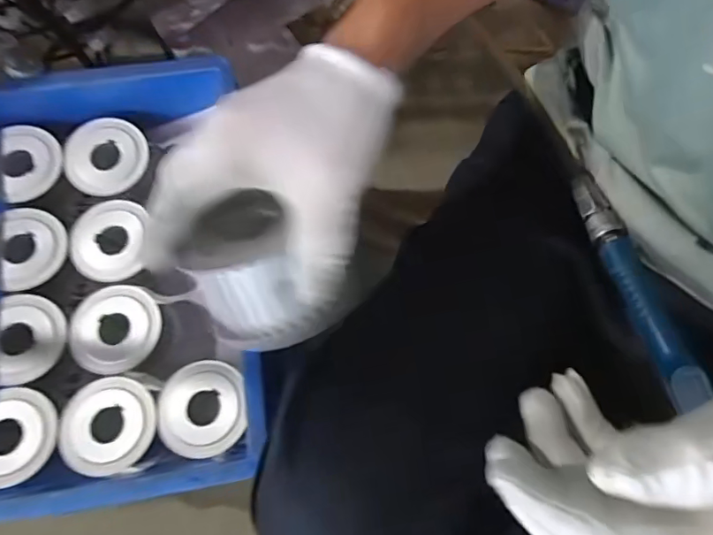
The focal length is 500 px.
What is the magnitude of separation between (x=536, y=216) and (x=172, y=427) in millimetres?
367

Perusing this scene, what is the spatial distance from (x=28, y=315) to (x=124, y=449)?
0.527 feet

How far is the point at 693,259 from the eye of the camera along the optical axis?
31.4 cm

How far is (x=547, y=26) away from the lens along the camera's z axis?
77.5 cm

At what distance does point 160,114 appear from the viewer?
1.915 ft

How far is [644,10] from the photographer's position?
0.238 m

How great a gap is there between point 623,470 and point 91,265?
511mm

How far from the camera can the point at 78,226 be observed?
539 mm

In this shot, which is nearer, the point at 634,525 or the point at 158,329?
the point at 634,525

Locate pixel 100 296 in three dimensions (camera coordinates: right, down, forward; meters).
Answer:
(-0.246, 0.028, 0.518)

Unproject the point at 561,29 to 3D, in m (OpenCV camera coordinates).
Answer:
(0.333, -0.385, 0.784)

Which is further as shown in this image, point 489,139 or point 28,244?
point 28,244

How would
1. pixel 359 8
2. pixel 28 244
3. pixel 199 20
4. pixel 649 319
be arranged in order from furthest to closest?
pixel 199 20 > pixel 28 244 > pixel 649 319 > pixel 359 8

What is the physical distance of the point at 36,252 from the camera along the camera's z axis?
524mm

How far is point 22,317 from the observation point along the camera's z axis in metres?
0.510

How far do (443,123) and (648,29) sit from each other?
600 mm

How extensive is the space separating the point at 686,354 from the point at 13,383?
55.2 centimetres

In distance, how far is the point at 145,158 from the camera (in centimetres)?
56.3

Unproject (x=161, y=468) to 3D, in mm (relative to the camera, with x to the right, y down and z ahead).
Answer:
(-186, 194, 508)

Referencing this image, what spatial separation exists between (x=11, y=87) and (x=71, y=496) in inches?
15.27

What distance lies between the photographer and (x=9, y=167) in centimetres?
55.1

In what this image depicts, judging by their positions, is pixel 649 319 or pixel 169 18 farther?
pixel 169 18

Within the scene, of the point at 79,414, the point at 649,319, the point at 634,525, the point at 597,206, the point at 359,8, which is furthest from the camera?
the point at 79,414
